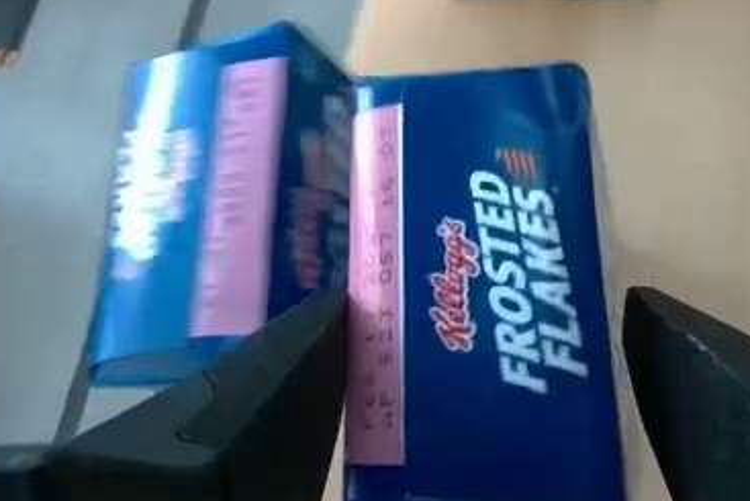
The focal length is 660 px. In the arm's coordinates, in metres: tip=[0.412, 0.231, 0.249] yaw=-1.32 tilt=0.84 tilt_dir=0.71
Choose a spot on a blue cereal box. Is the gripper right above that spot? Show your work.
Blue cereal box: at (483, 440)
Going straight down, the gripper lands at: (496, 319)
Error right in the image ≈ 0.002 m
Error up in the image ≈ -0.020 m
Image right, in the arm's axes = (cos(yaw), sin(yaw)) = (cos(-1.32), sin(-1.32)) = (0.248, -0.969)
Image up, in the arm's axes = (-sin(yaw), cos(yaw)) = (0.969, 0.248)
Move = error right × image right + error up × image up = 0.002 × (0.248, -0.969) + (-0.020) × (0.969, 0.248) = (-0.019, -0.007) m
Target = tip + move = (0.412, 0.231) + (-0.019, -0.007) = (0.393, 0.224) m
Length of the move = √((-0.019)² + (-0.007)²) = 0.02025 m
Lined up (within 0.02 m)? 0.02025 ≥ 0.02, so no
